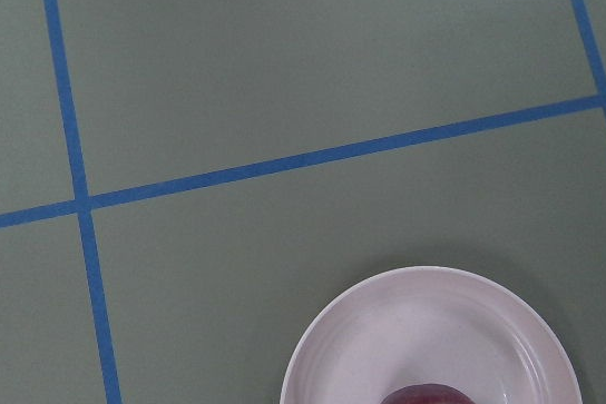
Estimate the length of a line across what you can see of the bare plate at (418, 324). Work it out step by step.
Physical size ≈ 19.5 cm
Edges: (283, 384), (577, 384)
Size in pixels = 577 − 283 = 294 px
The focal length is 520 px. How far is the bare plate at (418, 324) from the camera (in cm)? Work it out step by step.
Depth = focal length × physical size / size in pixels = 520 × 19.5 / 294 = 34.5 cm
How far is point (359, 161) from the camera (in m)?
0.384
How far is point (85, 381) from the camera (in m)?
0.363
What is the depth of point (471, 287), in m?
0.354
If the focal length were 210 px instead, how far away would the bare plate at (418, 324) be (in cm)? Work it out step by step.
Depth = focal length × physical size / size in pixels = 210 × 19.5 / 294 = 13.9 cm
